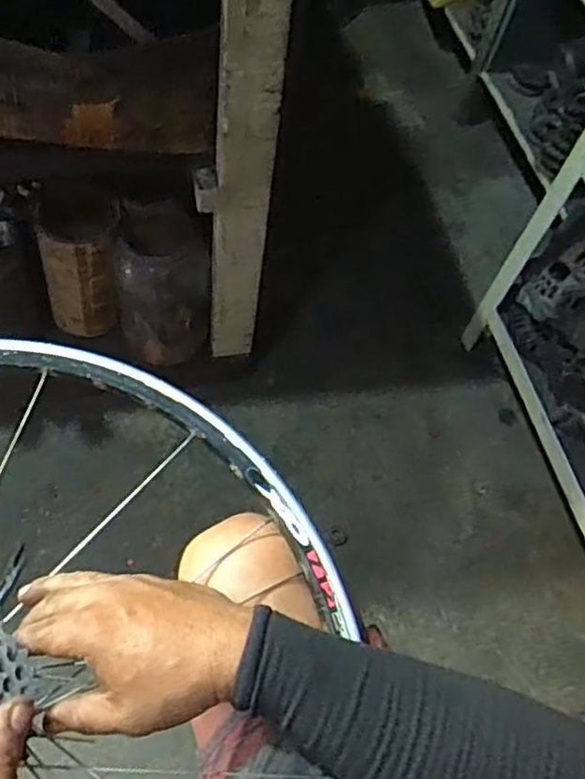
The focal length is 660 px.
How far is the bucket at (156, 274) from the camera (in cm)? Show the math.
Opposite edges: (164, 200), (164, 367)
Real size ≈ 26.6 cm
Size in pixels = 367 − 200 = 167 px
Depth = focal length × real size / size in pixels = 660 × 26.6 / 167 = 105.1 cm
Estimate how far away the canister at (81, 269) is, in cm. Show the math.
Opposite edges: (74, 181), (77, 337)
Real size ≈ 24.9 cm
Size in pixels = √((77 − 74)² + (337 − 181)²) = 156 px
Depth = focal length × real size / size in pixels = 660 × 24.9 / 156 = 105.3 cm
